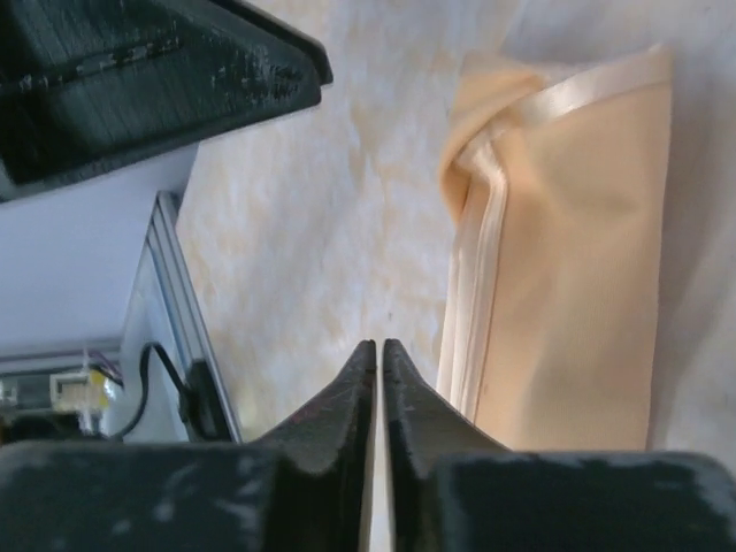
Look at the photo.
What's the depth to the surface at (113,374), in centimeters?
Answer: 72.0cm
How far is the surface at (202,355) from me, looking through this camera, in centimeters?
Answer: 46.3cm
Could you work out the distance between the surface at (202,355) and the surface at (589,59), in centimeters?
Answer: 40.3cm
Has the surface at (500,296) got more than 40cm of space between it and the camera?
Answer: no
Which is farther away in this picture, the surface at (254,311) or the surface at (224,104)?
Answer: the surface at (254,311)
